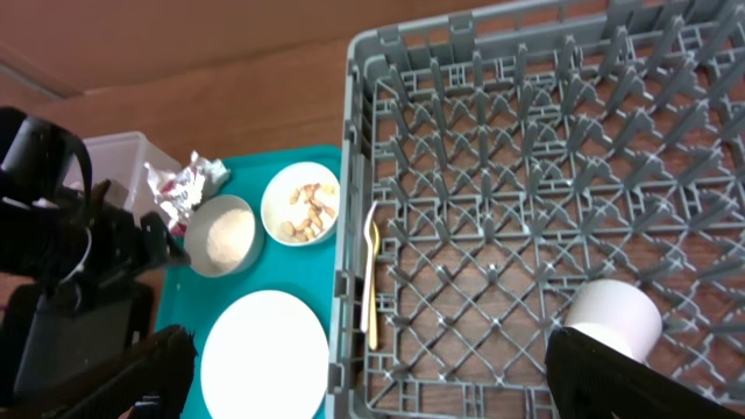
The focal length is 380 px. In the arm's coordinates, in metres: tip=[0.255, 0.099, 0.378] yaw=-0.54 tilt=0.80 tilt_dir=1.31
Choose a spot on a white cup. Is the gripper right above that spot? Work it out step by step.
White cup: pixel (614, 314)
Going straight down, the gripper lands at: (460, 339)
Offset right in the image ~ 0.137 m
Offset up in the image ~ 0.021 m
Image right, in the arm's axes = (cos(yaw), sin(yaw)) = (cos(-0.54), sin(-0.54)) = (0.858, -0.514)
Image up, in the arm's axes = (-sin(yaw), cos(yaw)) = (0.514, 0.858)
Move = offset right * image right + offset up * image up = 0.137 * (0.858, -0.514) + 0.021 * (0.514, 0.858) = (0.128, -0.052) m
Target = tip + move = (0.255, 0.099) + (0.128, -0.052) = (0.383, 0.047) m
Length of the move = sqrt(0.128**2 + (-0.052)**2) = 0.138 m
Lined up (within 0.02 m)? 0.138 >= 0.02, so no
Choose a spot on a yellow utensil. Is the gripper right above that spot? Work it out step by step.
Yellow utensil: pixel (374, 226)
Going straight down, the gripper lands at: (460, 339)
Offset right in the image ~ -0.093 m
Offset up in the image ~ 0.134 m
Image right, in the arm's axes = (cos(yaw), sin(yaw)) = (cos(-0.54), sin(-0.54)) = (0.858, -0.514)
Image up, in the arm's axes = (-sin(yaw), cos(yaw)) = (0.514, 0.858)
Move = offset right * image right + offset up * image up = -0.093 * (0.858, -0.514) + 0.134 * (0.514, 0.858) = (-0.011, 0.163) m
Target = tip + move = (0.255, 0.099) + (-0.011, 0.163) = (0.244, 0.262) m
Length of the move = sqrt((-0.011)**2 + 0.163**2) = 0.163 m
Lined up (within 0.02 m)? 0.163 >= 0.02, so no
